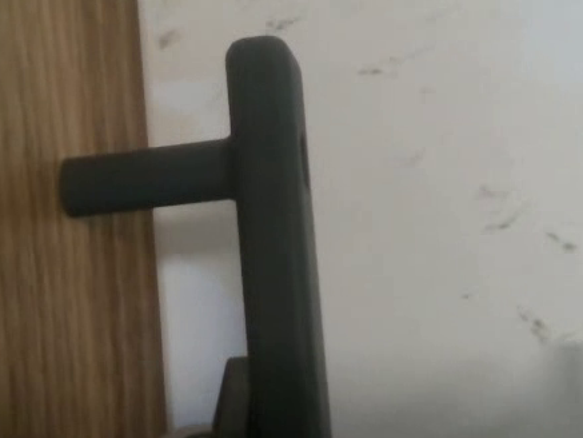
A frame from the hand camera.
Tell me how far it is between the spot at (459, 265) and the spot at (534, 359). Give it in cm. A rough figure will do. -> 3
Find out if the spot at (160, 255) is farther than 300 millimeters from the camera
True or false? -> false
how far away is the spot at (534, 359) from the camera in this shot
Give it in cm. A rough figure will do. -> 22
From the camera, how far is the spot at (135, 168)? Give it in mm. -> 177
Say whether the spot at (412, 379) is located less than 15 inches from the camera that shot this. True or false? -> true
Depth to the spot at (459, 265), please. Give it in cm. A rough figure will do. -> 23
